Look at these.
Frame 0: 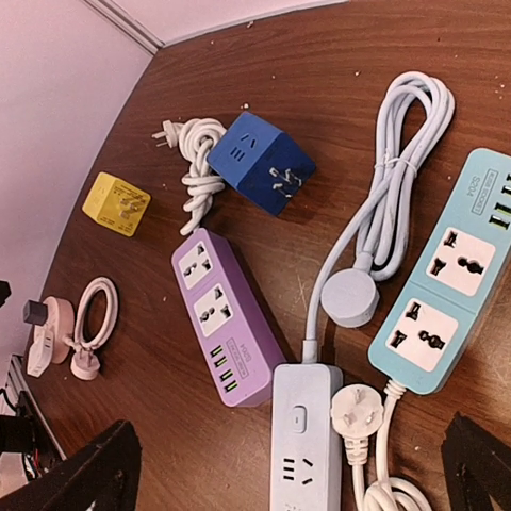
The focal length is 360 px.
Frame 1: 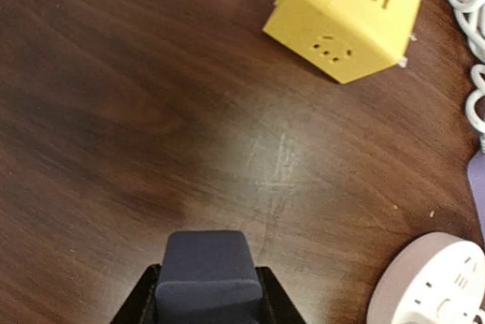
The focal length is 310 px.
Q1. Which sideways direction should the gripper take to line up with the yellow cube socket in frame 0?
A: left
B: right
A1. A

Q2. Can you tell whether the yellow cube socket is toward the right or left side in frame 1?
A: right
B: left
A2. A

